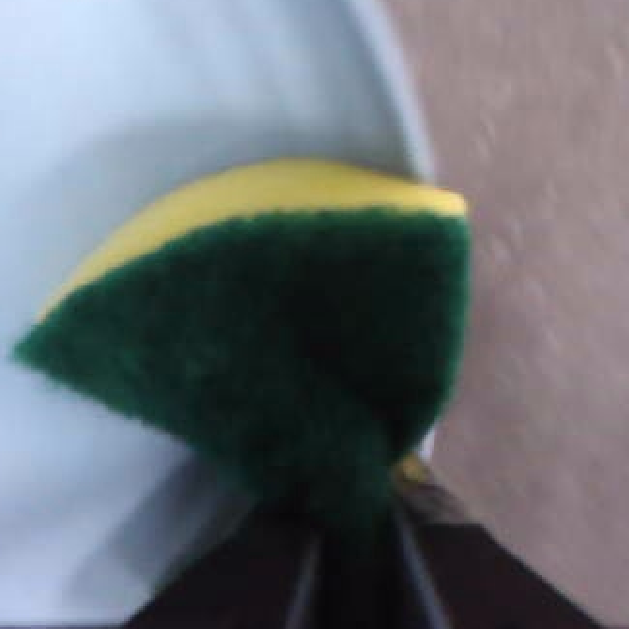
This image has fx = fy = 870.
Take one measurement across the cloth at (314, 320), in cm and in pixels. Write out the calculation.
Physical size: about 6.0 cm
Edge pixels: (132, 218), (447, 396)
Size in pixels = sqrt((447 - 132)^2 + (396 - 218)^2) = 362 px
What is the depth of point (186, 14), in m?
0.164
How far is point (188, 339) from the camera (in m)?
0.128
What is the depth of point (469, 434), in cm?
30.8
